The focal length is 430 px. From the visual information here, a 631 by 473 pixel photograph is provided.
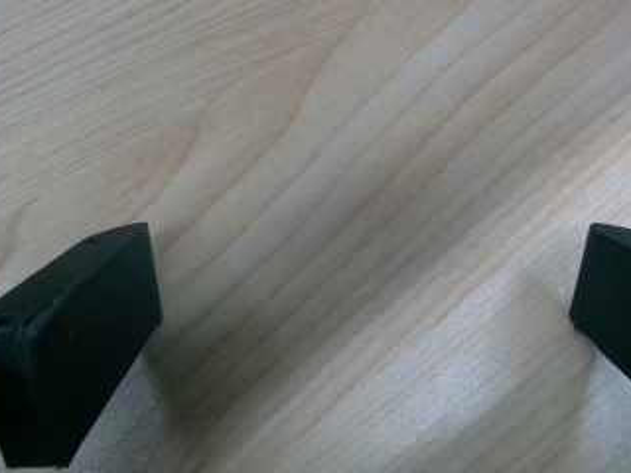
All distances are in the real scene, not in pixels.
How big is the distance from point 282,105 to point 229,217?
44 mm

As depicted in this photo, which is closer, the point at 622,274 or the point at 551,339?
the point at 622,274

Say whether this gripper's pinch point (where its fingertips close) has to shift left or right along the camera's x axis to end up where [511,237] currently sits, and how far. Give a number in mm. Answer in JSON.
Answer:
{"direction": "right", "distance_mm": 43}

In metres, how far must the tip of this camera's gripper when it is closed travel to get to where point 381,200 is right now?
0.023

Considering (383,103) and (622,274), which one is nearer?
(622,274)

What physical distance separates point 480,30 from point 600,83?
0.046m

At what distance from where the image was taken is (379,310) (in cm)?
11.5

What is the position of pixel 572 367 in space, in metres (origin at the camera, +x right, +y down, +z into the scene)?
(0.066, 0.034, 0.106)

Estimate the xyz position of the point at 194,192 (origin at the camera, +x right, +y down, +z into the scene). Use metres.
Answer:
(-0.037, -0.013, 0.131)

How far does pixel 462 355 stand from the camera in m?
0.109

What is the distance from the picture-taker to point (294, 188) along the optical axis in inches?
5.15

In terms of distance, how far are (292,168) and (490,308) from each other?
7.0 centimetres

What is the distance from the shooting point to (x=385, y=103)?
14.3cm

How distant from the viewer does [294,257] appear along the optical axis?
12.2 centimetres

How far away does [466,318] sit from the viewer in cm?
11.3

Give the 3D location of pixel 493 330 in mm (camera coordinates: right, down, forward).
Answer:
(47, 25, 111)

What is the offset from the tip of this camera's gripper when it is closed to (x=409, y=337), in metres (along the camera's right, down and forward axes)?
(0.011, 0.025, 0.000)

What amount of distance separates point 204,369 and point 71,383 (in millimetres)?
48

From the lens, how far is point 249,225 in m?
0.126

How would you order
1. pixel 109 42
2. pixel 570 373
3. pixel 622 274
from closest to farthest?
1. pixel 622 274
2. pixel 570 373
3. pixel 109 42

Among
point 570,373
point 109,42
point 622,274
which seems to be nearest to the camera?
point 622,274

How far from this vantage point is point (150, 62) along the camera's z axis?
0.152 meters

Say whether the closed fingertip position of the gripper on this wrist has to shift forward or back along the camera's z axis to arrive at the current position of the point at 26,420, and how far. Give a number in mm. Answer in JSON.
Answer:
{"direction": "back", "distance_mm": 52}

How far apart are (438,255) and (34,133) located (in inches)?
5.23

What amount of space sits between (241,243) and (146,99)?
63 millimetres

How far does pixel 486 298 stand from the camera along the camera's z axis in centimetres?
11.5
